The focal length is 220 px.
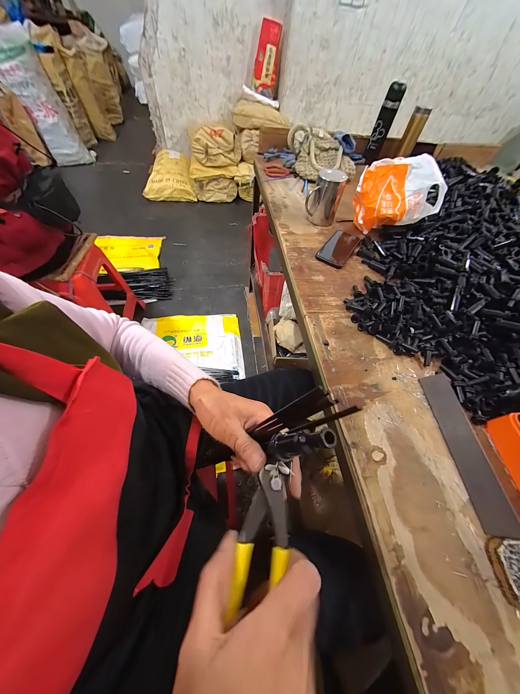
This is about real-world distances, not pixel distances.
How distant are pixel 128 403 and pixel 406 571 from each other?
1.227 ft

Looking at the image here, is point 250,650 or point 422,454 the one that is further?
point 422,454

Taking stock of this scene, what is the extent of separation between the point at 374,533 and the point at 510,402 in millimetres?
313

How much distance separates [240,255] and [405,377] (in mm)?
1442

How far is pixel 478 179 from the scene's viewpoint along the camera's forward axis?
2.430ft

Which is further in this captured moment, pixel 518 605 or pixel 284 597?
pixel 518 605

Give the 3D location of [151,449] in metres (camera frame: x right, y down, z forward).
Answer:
(-0.159, 0.151, 0.327)

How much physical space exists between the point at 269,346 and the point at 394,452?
0.769m

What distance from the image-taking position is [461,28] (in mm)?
1511

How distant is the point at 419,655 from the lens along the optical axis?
0.742 feet

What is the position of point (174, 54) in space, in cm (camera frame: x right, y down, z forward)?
(-63.6, -216.7, 165.2)

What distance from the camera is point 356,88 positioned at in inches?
66.83

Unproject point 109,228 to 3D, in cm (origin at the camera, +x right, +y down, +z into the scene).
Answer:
(-132.6, -104.0, 196.3)

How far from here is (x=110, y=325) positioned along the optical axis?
0.345 m

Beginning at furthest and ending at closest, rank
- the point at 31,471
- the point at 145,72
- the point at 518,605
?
the point at 145,72 > the point at 518,605 > the point at 31,471

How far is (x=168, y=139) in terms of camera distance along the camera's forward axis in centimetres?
201.5

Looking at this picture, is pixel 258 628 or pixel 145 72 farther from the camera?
pixel 145 72

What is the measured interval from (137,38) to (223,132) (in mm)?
875

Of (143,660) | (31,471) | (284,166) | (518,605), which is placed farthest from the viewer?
(284,166)

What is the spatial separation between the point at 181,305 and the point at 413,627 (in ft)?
4.749

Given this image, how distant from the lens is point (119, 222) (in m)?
1.947

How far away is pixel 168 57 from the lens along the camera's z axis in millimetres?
1671

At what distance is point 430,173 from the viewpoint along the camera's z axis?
0.540 meters
